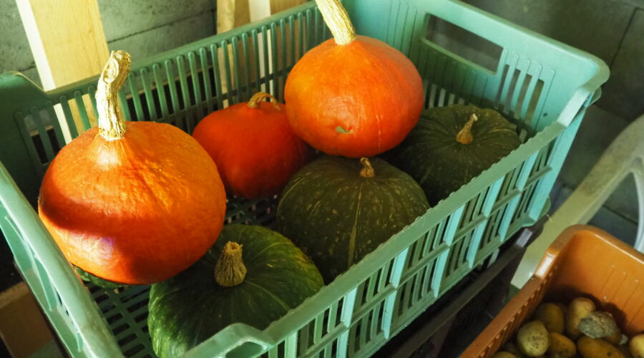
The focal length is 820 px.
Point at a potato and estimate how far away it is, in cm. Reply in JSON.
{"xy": [577, 314], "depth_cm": 110.6}
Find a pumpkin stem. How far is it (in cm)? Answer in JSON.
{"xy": [111, 96], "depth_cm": 78.2}
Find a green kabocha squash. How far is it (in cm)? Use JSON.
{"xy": [347, 209], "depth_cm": 94.9}
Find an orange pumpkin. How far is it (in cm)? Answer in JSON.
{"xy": [132, 193], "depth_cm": 80.8}
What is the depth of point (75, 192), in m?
0.808
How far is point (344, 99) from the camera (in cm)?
96.3
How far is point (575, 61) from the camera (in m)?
1.028
